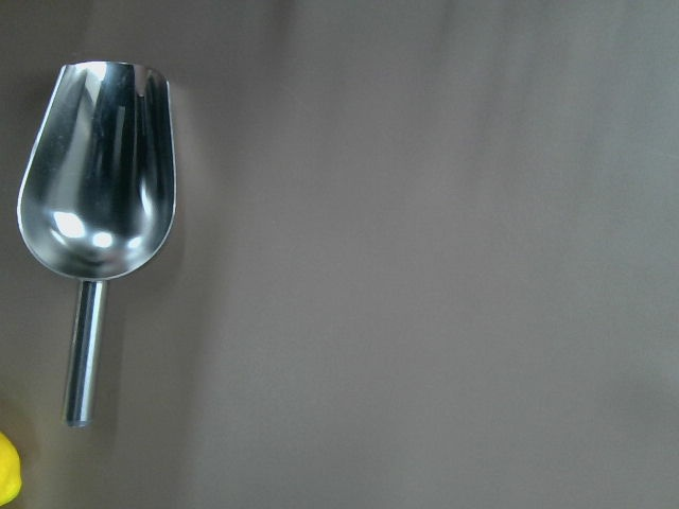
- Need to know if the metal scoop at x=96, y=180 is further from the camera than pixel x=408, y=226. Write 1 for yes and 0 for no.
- 0
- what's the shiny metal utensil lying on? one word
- table
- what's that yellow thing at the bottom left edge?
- It's a smooth yellow rounded object, only partly in view, that looks like a lemon.
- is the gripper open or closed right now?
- can't tell, gripper not in view
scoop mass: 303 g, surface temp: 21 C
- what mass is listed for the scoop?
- 303 g
